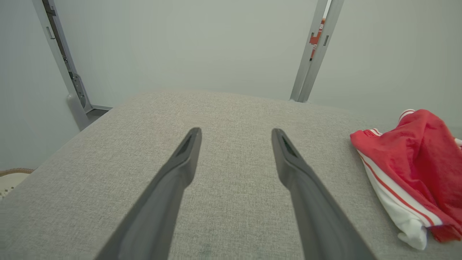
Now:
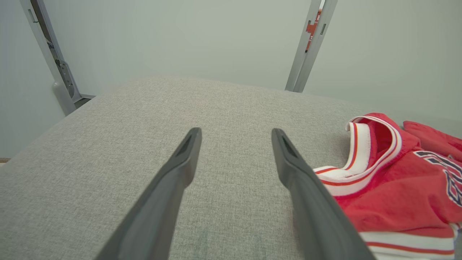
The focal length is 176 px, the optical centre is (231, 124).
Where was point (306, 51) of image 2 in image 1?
[310, 59]
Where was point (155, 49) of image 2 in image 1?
[164, 61]
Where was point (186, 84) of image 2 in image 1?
[196, 97]
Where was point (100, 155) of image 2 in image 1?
[120, 167]
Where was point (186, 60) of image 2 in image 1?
[194, 72]
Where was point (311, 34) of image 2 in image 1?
[315, 43]
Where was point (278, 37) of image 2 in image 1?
[283, 48]
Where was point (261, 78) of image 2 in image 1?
[266, 87]
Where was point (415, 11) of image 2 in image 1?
[416, 21]
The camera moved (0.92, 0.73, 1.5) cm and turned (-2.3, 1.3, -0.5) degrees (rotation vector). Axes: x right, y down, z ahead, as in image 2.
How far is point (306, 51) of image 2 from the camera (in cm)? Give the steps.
In image 1: (310, 59)
Lens distortion: small
Without the rotation = (310, 59) rotated by (2.3, -1.3, 0.5) degrees = (307, 52)
Shift in x = 307 - 306 = 1 px, too small to triangulate
Depth by eye ≈ 64.4 cm
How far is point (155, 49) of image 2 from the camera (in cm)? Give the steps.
In image 1: (164, 61)
Lens distortion: small
Without the rotation = (164, 61) rotated by (2.3, -1.3, 0.5) degrees = (159, 52)
Shift in x = 159 - 155 = 4 px, too small to triangulate
Depth by eye ≈ 67.8 cm
